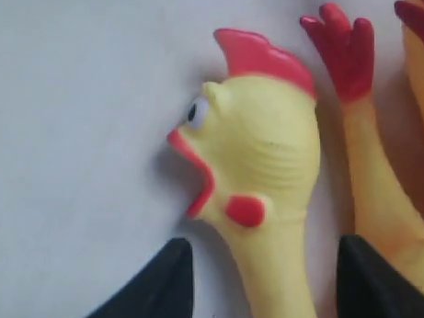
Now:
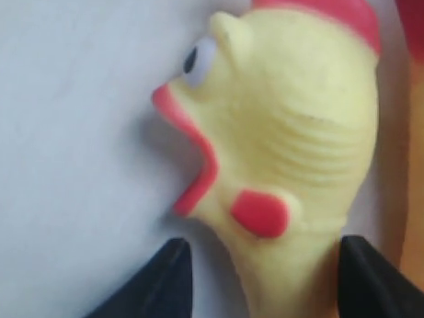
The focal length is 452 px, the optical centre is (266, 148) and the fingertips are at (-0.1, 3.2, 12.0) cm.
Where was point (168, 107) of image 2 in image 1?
[179, 145]
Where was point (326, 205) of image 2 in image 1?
[290, 202]
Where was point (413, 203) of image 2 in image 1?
[355, 198]
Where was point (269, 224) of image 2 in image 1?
[252, 218]
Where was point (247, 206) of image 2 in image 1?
[236, 206]
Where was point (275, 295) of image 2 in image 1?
[261, 270]
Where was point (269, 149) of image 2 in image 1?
[247, 167]
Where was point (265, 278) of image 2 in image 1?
[253, 258]
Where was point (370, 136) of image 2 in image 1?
[315, 153]
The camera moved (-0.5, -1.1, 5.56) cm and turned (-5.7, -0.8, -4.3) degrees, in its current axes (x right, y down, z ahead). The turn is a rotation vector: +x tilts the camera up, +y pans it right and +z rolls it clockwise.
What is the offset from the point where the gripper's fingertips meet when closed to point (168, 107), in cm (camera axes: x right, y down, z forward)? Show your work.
In image 1: (179, 145)
Lens distortion: small
Corrected for the turn = (179, 145) rotated by (5.7, 0.8, 4.3) degrees = (187, 94)
Disparity in x = 187 - 168 = 19 px
Pixels from centre = 187 - 266 = -79 px
Depth = (focal length × move right - pixels from centre × move ahead) / disparity = (452 × (-0.5) - (-79) × 5.56) / 19 = (-226 - (-439.24)) / 19 = 213.24 / 19 = 11.2 cm
Right of the camera = (x - centre x) × depth / focal length = (168 - 266) × 11.2 / 452 = -2.4 cm
Down from the camera = (y - centre y) × depth / focal length = (107 - 148) × 11.2 / 452 = -1.0 cm
From the fingertips = (right, down, depth) - fingertips = (-2.4, -1.0, 11.2) - (-0.1, 3.2, 12.0) = (-2.3, -4.2, -0.8) cm
Would the fingertips close on that exact spot? no
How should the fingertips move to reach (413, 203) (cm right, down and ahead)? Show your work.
In image 1: (355, 198)
Lens distortion: small
Corrected for the turn = (355, 198) rotated by (5.7, 0.8, 4.3) degrees = (359, 160)
Disparity in x = 359 - 413 = -54 px
Pixels from centre = 359 - 266 = 93 px
Depth = (focal length × move right - pixels from centre × move ahead) / disparity = (452 × (-0.5) - 93 × 5.56) / (-54) = (-226 - 517.08) / (-54) = -743.08 / (-54) = 13.8 cm
Right of the camera = (x - centre x) × depth / focal length = (413 - 266) × 13.8 / 452 = 4.5 cm
Down from the camera = (y - centre y) × depth / focal length = (203 - 148) × 13.8 / 452 = 1.7 cm
From the fingertips = (right, down, depth) - fingertips = (4.5, 1.7, 13.8) - (-0.1, 3.2, 12.0) = (4.6, -1.5, 1.8) cm
Would the fingertips close on that exact spot? no
